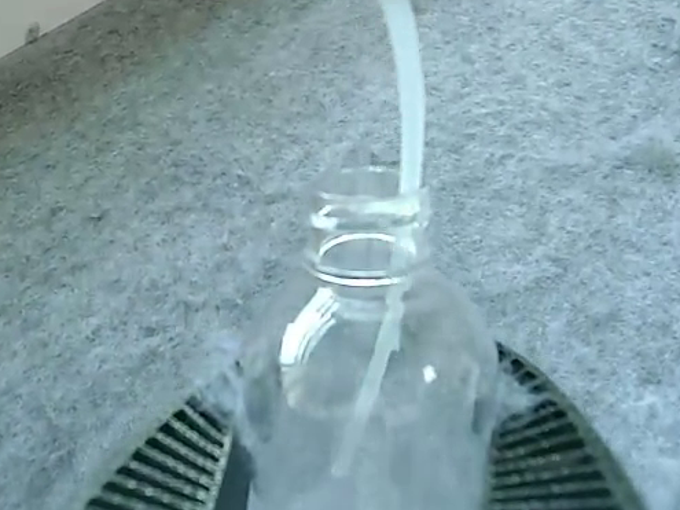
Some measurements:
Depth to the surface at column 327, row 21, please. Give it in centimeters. 39.0
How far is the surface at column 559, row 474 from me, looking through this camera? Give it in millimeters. 91
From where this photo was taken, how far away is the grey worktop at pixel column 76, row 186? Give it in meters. 0.316
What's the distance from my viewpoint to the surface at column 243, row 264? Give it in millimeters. 263
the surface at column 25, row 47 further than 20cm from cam Yes.
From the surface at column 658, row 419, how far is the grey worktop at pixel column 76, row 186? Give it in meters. 0.277
